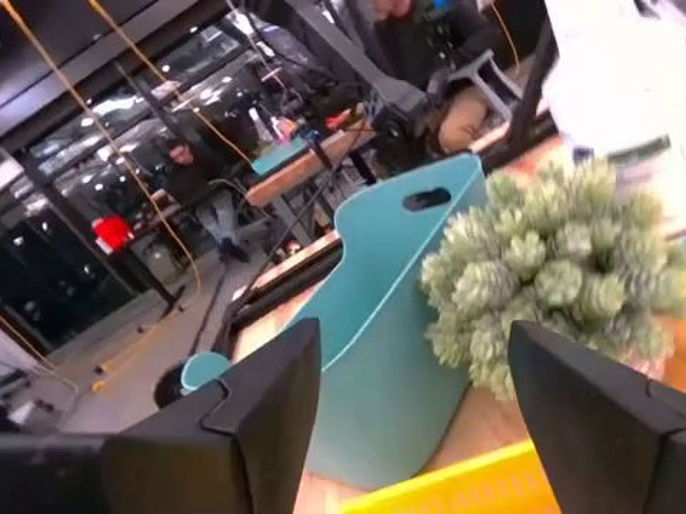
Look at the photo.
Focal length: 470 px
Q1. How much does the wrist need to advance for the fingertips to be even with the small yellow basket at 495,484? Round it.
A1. Approximately 3 in

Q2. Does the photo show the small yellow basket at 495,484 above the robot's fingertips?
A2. No

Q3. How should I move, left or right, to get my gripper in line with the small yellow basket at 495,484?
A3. Right

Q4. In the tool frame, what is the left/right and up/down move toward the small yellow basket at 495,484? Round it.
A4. 2 in to the right, 5 in down

